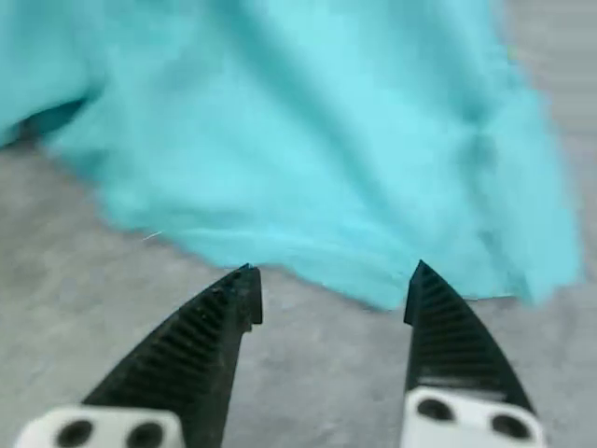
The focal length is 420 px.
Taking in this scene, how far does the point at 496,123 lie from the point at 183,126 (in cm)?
16.4

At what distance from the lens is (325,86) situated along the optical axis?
20.9 centimetres

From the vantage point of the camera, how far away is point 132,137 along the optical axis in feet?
0.650

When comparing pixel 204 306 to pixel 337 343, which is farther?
pixel 337 343

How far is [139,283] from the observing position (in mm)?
218

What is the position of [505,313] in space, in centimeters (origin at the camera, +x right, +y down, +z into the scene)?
(13.0, 5.8, 26.2)

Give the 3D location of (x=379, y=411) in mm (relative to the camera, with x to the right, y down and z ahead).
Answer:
(53, 119, 263)

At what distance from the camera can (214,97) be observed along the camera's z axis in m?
0.201

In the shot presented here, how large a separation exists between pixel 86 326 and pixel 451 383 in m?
0.196

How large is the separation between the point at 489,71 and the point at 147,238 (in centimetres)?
19.5

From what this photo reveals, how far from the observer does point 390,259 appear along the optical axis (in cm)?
23.8

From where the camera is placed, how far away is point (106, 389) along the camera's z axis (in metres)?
0.083

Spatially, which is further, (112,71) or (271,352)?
(271,352)

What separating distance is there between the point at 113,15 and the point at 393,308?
0.205 metres

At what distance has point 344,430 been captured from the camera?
26.3 centimetres

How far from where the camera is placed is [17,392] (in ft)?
0.732

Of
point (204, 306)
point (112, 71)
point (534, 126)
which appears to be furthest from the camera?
point (534, 126)
